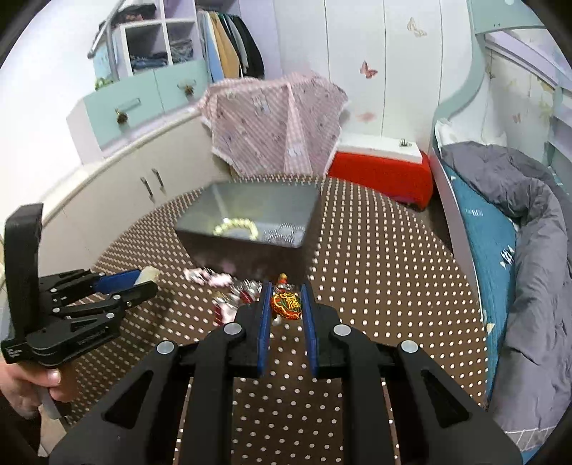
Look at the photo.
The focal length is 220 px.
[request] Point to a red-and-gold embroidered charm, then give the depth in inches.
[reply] (287, 305), 5 inches
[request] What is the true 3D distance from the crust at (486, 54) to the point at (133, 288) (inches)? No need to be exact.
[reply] Not in the image
